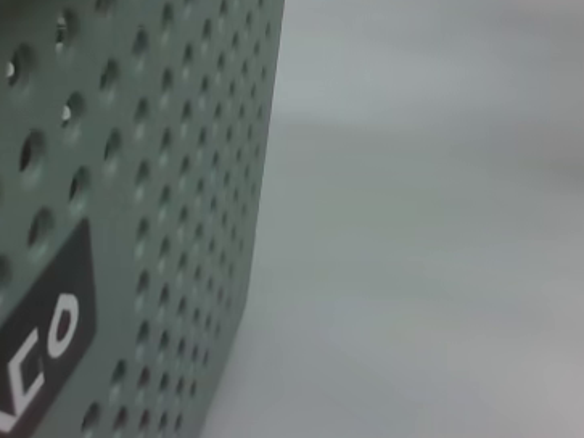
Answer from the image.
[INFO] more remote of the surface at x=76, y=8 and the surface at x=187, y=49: surface at x=187, y=49
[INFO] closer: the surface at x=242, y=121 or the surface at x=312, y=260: surface at x=242, y=121
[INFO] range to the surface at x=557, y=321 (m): 0.304
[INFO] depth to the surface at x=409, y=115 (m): 0.405
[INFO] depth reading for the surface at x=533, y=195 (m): 0.363
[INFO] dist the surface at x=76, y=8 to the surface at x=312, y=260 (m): 0.216
